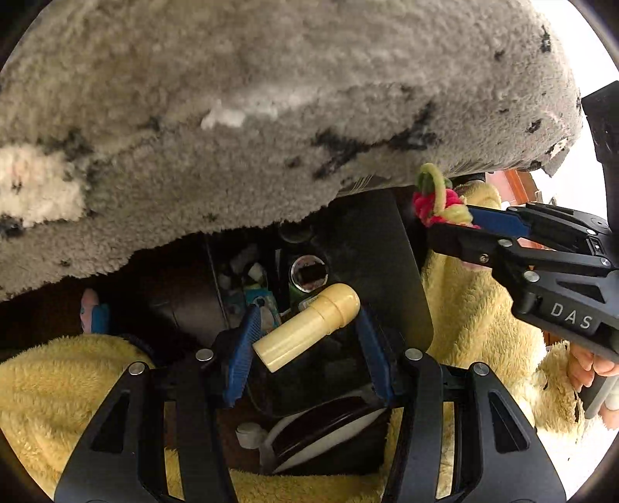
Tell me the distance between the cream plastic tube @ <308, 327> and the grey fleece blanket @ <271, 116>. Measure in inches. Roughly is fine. 3
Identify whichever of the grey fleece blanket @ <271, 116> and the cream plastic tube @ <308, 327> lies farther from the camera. cream plastic tube
